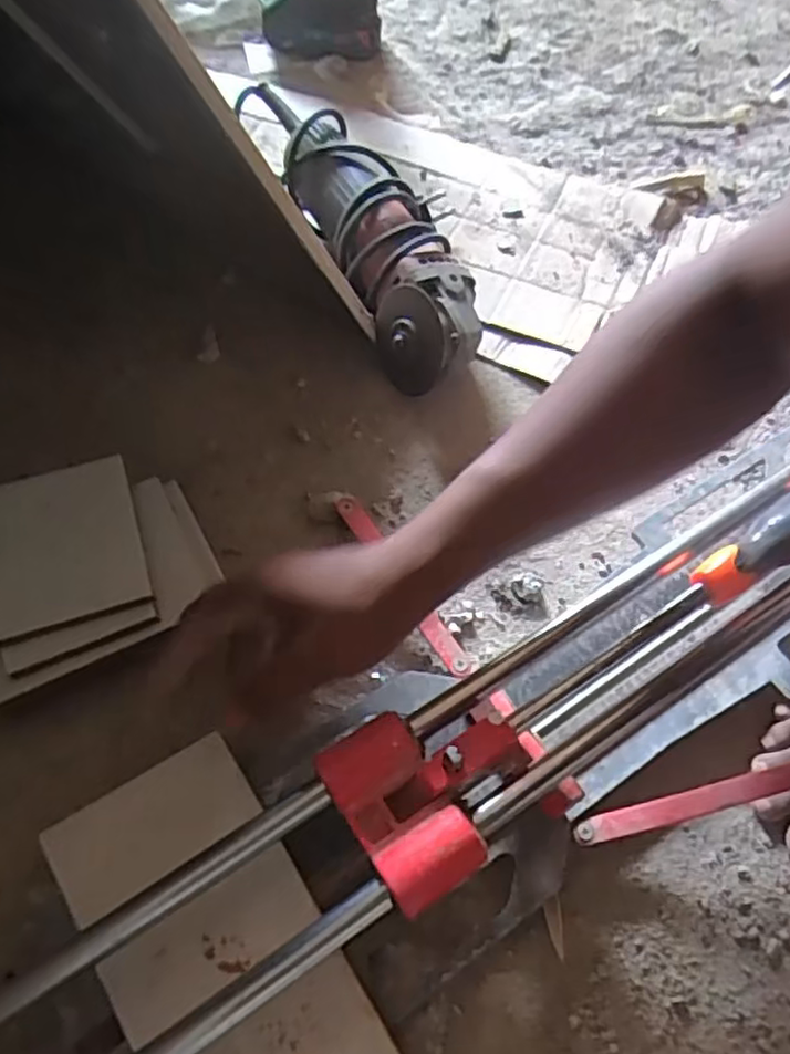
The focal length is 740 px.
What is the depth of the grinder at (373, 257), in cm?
59.5
